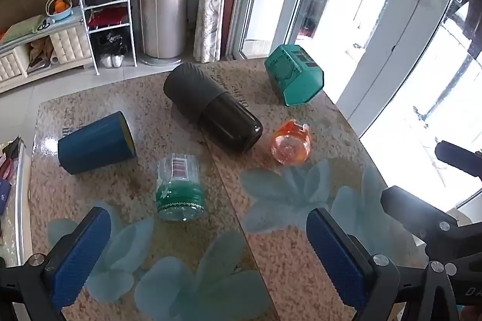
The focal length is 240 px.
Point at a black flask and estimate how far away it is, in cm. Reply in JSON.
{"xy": [213, 108], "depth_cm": 36.9}
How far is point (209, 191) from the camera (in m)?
0.35
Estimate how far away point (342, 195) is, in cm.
36.5
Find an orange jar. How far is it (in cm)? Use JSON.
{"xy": [290, 142], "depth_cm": 35.3}
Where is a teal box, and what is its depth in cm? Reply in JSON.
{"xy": [294, 76], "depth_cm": 40.5}
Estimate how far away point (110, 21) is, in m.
1.32
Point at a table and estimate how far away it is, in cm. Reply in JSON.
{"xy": [293, 270], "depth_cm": 28.8}
